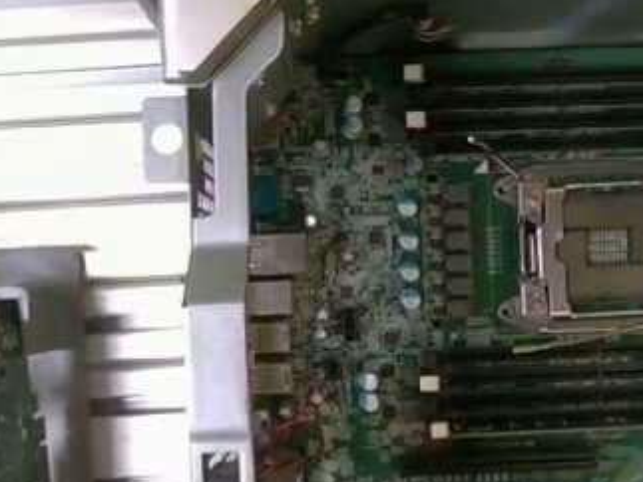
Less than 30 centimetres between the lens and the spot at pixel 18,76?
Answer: no
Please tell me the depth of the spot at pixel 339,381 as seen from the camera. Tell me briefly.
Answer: Roughly 35.2 centimetres.
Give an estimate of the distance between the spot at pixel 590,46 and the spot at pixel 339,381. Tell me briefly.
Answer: Around 18.8 centimetres.
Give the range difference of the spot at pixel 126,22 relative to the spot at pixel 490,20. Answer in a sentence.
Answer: It's 5.3 centimetres deeper.
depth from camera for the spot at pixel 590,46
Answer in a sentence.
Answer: The spot at pixel 590,46 sits about 35.9 centimetres away.
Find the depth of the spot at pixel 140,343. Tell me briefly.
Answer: Estimated at 37.8 centimetres.
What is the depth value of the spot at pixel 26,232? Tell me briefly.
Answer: 38.3 centimetres, roughly.
